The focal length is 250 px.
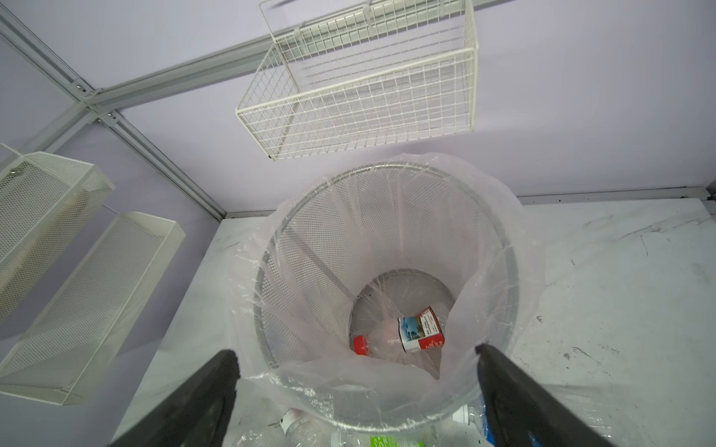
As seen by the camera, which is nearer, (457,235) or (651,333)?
(457,235)

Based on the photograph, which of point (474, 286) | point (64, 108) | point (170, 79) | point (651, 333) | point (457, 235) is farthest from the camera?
point (64, 108)

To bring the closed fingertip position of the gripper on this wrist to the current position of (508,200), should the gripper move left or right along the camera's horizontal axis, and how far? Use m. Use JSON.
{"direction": "right", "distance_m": 0.142}

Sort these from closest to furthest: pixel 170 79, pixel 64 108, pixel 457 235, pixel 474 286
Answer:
pixel 474 286
pixel 457 235
pixel 170 79
pixel 64 108

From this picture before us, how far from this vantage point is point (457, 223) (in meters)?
0.316

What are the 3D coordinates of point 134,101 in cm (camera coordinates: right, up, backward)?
(-44.7, 21.9, -51.2)

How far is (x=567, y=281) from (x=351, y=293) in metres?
0.382

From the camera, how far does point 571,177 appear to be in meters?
0.506

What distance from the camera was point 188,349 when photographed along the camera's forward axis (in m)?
0.592

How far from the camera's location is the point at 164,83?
470 millimetres

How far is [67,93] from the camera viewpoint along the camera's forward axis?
20.28 inches

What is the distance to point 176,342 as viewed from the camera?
0.613 meters

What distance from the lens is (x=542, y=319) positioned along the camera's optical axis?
419 mm

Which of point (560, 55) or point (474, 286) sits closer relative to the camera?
point (474, 286)

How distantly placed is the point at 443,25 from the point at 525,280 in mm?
318

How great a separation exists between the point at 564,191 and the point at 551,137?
0.155 metres

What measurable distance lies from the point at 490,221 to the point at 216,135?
0.593 meters

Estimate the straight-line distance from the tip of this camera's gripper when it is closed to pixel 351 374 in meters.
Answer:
0.137

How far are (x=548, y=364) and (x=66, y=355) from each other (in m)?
0.849

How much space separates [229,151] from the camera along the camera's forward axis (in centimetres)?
61.7

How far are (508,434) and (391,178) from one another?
0.946ft

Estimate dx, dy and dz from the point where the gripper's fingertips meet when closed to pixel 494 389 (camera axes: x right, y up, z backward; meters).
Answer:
(0.047, -0.002, 0.012)

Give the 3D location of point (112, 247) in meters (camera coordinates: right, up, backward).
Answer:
(-0.527, -0.065, -0.550)

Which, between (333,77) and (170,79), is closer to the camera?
(333,77)

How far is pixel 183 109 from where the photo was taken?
0.540 m

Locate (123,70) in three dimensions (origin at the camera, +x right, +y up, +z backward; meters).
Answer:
(-0.447, 0.265, -0.489)

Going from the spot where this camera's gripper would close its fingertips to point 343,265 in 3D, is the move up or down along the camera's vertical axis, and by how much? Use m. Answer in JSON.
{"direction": "down", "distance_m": 0.029}
